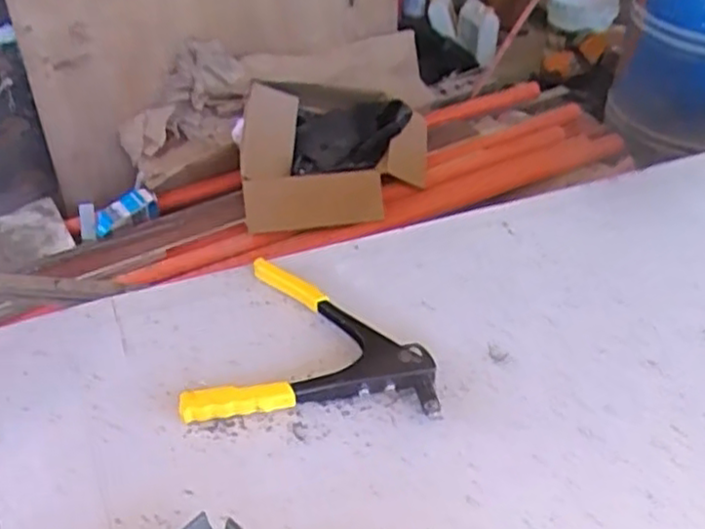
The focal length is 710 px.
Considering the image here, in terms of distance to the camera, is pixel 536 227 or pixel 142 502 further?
pixel 536 227

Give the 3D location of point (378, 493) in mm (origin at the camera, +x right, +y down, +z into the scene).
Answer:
(23, 200, 623)

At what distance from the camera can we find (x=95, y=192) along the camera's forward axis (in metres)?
2.183

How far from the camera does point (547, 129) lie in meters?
2.327

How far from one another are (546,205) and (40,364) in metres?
0.645

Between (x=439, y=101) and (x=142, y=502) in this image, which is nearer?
(x=142, y=502)

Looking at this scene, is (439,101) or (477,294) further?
(439,101)

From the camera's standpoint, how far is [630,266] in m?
0.862

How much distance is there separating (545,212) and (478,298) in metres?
0.185

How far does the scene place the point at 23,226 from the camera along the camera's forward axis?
196.2 cm

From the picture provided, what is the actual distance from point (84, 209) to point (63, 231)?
0.085 metres

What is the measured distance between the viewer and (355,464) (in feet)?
2.116

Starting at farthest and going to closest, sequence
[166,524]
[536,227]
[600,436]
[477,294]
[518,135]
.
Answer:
1. [518,135]
2. [536,227]
3. [477,294]
4. [600,436]
5. [166,524]

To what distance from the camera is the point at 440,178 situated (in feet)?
6.879

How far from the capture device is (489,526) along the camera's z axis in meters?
0.602

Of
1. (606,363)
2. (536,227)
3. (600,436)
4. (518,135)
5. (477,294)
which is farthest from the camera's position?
(518,135)

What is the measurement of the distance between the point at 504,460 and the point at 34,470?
0.422 m

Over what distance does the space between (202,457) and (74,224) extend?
4.956 ft

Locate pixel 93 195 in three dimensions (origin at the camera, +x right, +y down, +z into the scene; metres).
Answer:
(-0.796, -0.211, 2.186)

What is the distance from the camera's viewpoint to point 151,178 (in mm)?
2077

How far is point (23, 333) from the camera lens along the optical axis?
75.0cm

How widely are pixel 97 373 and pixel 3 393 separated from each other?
8.6 centimetres

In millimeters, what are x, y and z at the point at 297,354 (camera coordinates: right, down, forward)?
(-56, 93, 737)
